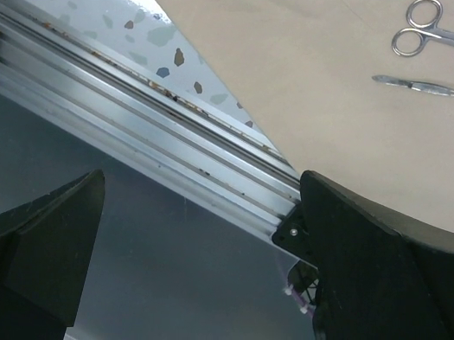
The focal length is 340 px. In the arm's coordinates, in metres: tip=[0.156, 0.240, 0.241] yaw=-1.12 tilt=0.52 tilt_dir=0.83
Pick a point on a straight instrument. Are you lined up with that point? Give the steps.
Straight instrument: pixel (424, 86)
Where the gripper would land: (249, 72)
Error right in the picture ≈ 0.169 m
Error up in the picture ≈ -0.004 m
Picture right, in the arm's axes = (cos(yaw), sin(yaw)) = (cos(-1.12), sin(-1.12)) = (0.436, -0.900)
Picture up, in the arm's axes = (-sin(yaw), cos(yaw)) = (0.900, 0.436)
Move = error right × picture right + error up × picture up = 0.169 × (0.436, -0.900) + (-0.004) × (0.900, 0.436) = (0.070, -0.154) m
Target = tip + move = (0.156, 0.240) + (0.070, -0.154) = (0.226, 0.086) m
Length of the move = √(0.070² + (-0.154)²) = 0.169 m
Lined up (within 0.02 m)? 0.169 ≥ 0.02, so no
